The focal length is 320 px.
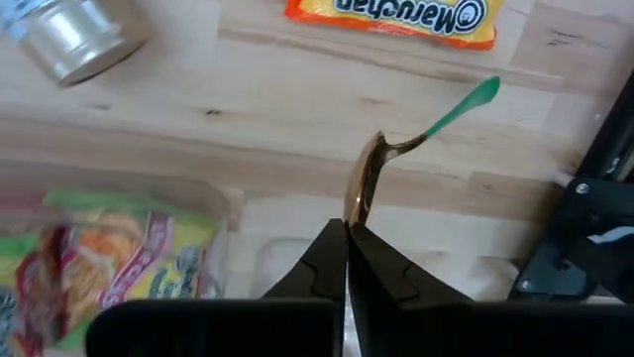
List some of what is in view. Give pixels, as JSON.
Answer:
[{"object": "gold spoon", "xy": [366, 183]}]

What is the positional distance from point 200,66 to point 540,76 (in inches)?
10.22

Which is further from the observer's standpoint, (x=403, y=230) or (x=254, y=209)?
(x=403, y=230)

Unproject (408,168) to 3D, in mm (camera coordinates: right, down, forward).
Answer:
(77, -10, 273)

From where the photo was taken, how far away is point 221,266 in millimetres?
283

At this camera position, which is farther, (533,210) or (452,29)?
(533,210)

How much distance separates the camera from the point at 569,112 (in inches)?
10.57

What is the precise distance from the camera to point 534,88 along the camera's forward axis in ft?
0.84

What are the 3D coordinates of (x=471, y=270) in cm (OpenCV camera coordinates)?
(15.9, 9.4, 33.1)

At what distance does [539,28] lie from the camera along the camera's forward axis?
0.24 meters

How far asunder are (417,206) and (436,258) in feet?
0.22

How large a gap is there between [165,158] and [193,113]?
0.138ft

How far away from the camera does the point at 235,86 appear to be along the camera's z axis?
229 mm

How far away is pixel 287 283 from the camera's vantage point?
0.06 meters

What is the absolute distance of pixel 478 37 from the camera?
0.704 ft

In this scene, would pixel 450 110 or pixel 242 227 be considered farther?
pixel 242 227

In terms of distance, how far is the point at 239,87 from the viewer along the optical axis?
230 mm

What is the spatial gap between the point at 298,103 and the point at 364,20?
0.237ft
